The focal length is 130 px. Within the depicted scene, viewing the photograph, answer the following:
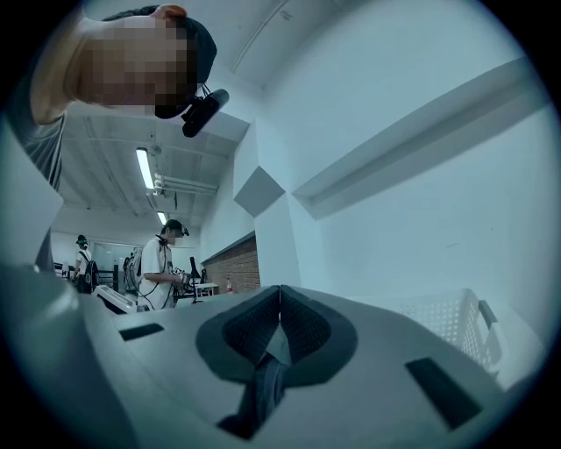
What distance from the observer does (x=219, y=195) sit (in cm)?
245.3

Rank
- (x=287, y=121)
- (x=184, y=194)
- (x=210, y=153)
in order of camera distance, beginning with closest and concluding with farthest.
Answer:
(x=287, y=121) < (x=210, y=153) < (x=184, y=194)

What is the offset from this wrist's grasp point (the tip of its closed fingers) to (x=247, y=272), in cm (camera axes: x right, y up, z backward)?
(-37.1, -52.1, -133.4)

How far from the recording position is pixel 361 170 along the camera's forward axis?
0.540 meters

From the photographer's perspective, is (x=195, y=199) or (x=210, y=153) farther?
(x=195, y=199)

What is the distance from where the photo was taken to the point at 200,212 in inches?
165.71

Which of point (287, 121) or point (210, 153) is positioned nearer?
point (287, 121)

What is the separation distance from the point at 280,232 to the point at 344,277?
0.385 meters

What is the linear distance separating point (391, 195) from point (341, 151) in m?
0.270

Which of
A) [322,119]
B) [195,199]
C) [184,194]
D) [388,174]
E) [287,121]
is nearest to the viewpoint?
[388,174]

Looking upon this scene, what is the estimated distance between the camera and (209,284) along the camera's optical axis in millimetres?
2723

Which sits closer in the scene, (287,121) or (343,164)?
(343,164)

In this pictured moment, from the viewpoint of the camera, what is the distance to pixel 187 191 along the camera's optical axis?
2579 millimetres

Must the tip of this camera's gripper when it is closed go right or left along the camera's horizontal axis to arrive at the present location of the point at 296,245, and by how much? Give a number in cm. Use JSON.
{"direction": "right", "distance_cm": 8.0}

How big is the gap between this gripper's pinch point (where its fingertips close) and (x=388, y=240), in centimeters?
54.5

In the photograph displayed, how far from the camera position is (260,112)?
1005 mm

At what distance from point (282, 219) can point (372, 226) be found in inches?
16.64

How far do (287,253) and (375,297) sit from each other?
0.447 meters

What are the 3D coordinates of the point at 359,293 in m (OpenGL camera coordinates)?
(0.353, -0.318, -0.501)

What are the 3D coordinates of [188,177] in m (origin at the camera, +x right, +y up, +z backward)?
(-2.229, 1.071, -2.733)

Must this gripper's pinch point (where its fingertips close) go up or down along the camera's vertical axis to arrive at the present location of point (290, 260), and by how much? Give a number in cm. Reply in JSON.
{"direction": "down", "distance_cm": 12.6}

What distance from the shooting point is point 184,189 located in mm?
2546

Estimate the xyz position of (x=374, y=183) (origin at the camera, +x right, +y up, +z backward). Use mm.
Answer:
(405, 166, -493)

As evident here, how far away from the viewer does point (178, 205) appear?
3.549 m

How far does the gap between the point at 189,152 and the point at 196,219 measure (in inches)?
132.15

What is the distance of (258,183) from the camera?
2.392 feet

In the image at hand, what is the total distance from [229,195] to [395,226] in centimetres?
192.9
